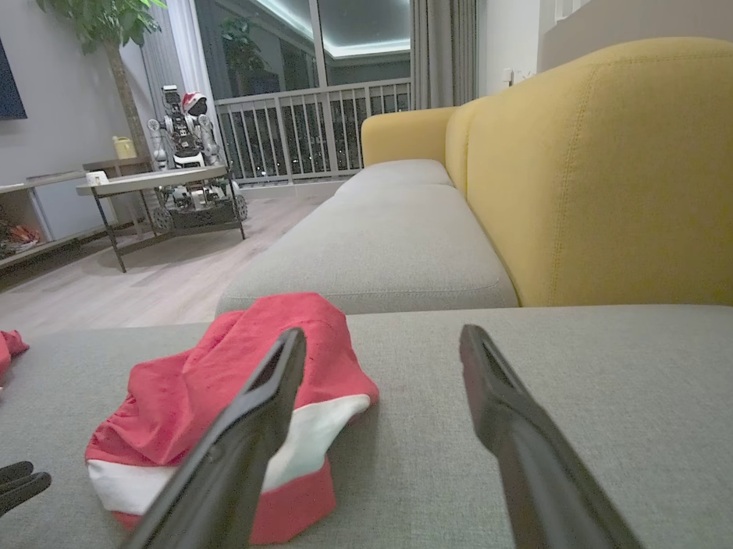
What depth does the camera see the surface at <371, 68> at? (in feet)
10.5 ft.

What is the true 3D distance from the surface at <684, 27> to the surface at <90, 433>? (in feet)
3.3 ft.

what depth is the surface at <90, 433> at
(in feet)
1.1 ft.

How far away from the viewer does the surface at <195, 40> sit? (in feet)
10.1 ft.

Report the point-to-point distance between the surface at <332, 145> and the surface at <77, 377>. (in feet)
10.7 ft.

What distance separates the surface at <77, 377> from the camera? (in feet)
1.4 ft.

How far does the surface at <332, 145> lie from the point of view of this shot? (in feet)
11.2 ft.

